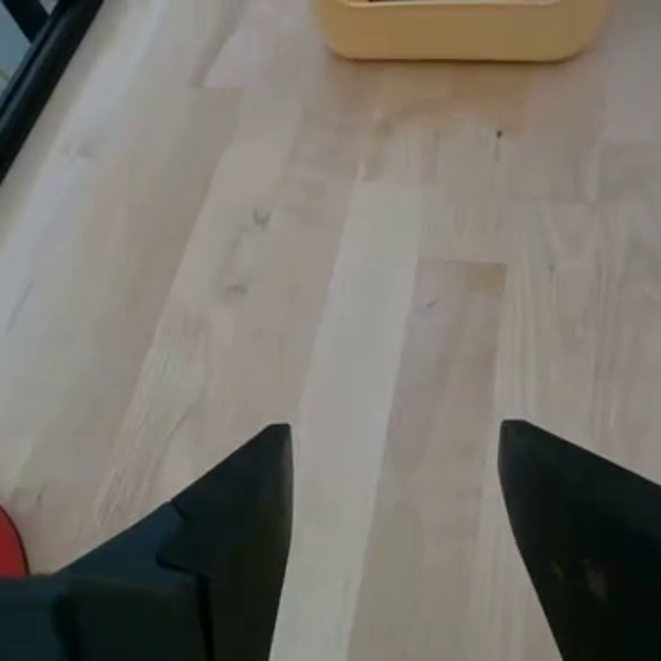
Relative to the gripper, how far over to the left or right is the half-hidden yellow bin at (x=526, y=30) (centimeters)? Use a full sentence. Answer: The lateral shift required before the jaws line up with the half-hidden yellow bin at (x=526, y=30) is 10.1 centimeters to the right.
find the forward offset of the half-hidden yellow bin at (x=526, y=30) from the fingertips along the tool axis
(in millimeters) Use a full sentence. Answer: The half-hidden yellow bin at (x=526, y=30) lies ahead of the gripper tips, along the gripper axis, by 296 millimeters.
